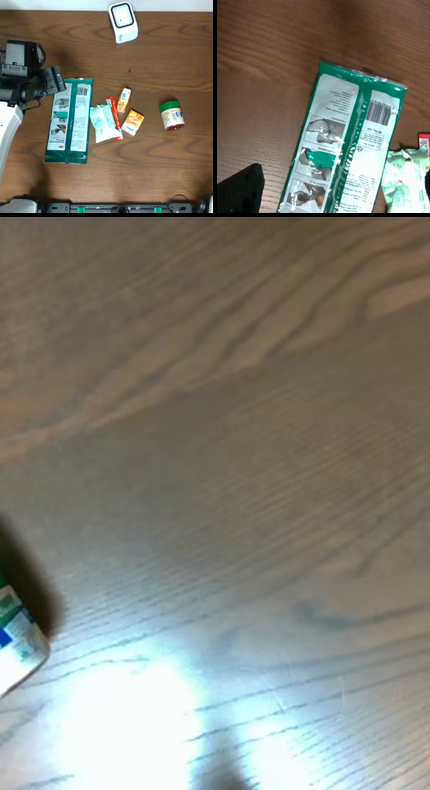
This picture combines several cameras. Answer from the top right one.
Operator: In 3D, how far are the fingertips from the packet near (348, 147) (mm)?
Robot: 189 mm
